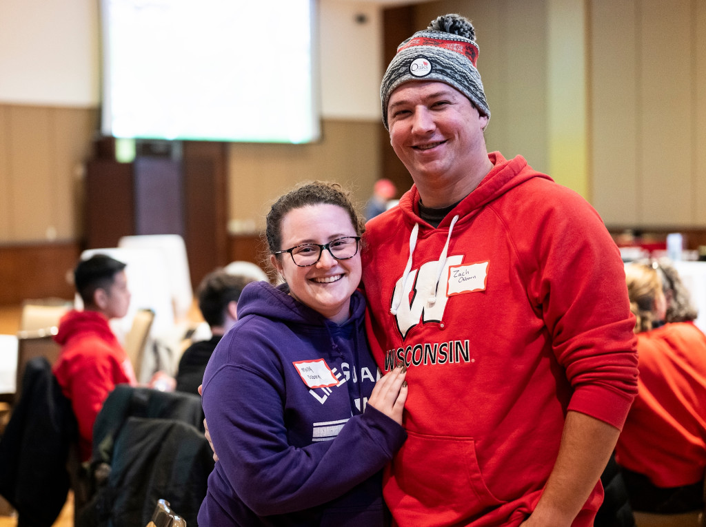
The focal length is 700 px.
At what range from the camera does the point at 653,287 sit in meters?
2.47

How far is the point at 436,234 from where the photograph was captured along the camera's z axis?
1.34 meters

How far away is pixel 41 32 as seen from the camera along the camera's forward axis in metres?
9.54

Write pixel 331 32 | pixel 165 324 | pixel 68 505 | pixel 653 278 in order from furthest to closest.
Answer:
pixel 331 32 > pixel 165 324 > pixel 68 505 > pixel 653 278

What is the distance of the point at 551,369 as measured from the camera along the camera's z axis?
47.0 inches

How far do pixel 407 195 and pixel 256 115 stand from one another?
32.1 feet

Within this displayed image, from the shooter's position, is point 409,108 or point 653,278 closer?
point 409,108

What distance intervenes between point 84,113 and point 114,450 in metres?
9.01

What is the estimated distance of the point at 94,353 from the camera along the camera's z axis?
2750mm

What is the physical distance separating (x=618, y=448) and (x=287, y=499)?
159cm

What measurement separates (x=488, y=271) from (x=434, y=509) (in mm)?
428

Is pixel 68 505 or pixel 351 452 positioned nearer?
pixel 351 452

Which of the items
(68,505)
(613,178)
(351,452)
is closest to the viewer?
(351,452)

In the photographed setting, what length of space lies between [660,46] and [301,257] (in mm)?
9111

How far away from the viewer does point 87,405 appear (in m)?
2.65

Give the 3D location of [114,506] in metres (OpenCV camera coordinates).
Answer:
(-0.71, 0.72, 2.09)

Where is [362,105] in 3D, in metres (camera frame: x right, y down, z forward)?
(0.16, -2.72, 12.13)

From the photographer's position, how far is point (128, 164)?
9.72 metres

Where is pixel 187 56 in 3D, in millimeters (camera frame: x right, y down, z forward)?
(-2395, -2987, 10172)

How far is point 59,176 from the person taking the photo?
10031 mm

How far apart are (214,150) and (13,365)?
7.38 m

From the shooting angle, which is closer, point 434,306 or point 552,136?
point 434,306

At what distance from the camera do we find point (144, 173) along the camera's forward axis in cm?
984
